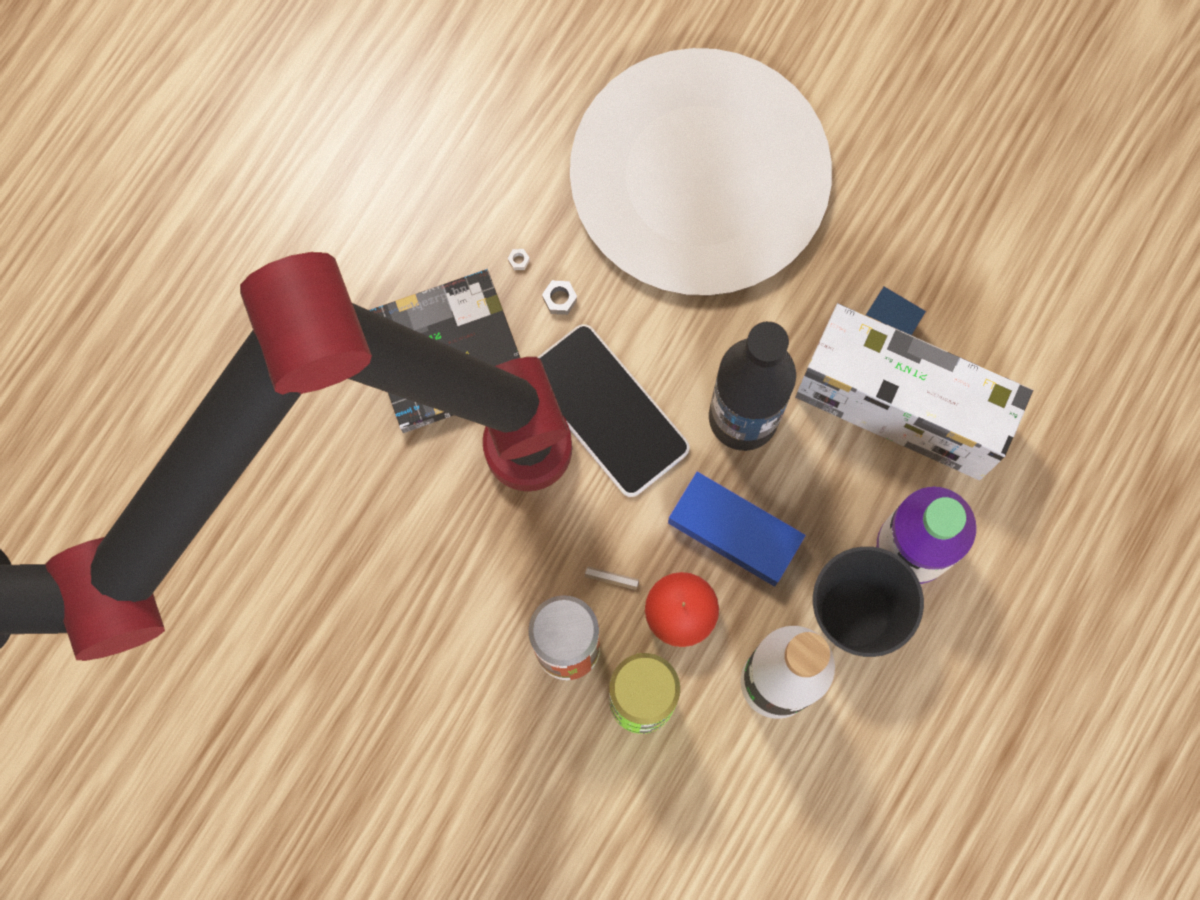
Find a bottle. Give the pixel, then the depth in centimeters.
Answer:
(752, 388), 130.6 centimeters

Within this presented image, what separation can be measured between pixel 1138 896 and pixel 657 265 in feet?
2.12

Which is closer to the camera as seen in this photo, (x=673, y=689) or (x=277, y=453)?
(x=673, y=689)

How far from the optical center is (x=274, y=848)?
1.40 m

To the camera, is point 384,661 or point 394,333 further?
point 384,661

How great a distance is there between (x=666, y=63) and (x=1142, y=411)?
1.665 feet

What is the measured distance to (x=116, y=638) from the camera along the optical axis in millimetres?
1045

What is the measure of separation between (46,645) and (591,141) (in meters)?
0.63

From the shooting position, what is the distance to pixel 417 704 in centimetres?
142.2

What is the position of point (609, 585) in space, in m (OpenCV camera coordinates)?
(0.008, 0.112, 1.442)

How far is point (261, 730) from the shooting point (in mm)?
1418

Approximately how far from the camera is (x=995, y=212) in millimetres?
1510

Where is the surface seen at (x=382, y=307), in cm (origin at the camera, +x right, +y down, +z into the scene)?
(-18.4, -12.0, 146.9)

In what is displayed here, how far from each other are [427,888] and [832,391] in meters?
0.52

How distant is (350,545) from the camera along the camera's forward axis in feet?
4.76

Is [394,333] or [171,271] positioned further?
[171,271]

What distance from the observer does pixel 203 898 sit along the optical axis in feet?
4.56

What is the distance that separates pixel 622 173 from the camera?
4.969ft
